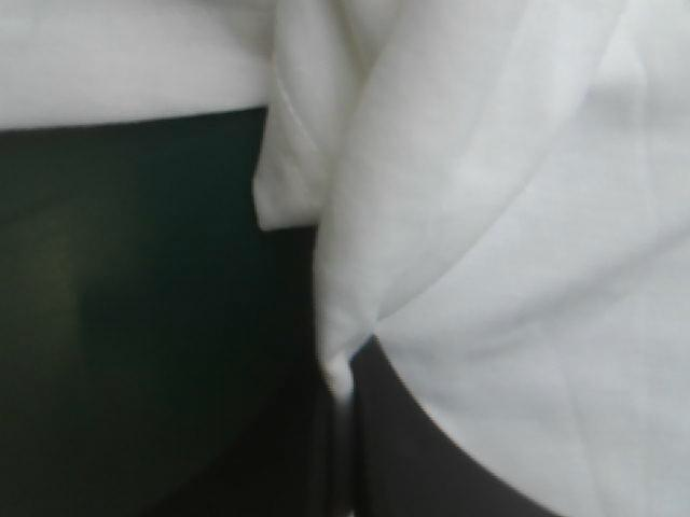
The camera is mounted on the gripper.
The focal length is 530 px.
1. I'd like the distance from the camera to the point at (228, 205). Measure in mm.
approx. 116 millimetres
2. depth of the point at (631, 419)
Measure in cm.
approx. 12.7 centimetres
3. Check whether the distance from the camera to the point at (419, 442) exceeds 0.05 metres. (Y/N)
Y
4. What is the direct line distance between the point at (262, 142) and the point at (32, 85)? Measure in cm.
approx. 4.3 centimetres
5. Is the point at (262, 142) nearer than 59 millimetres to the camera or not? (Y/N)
N
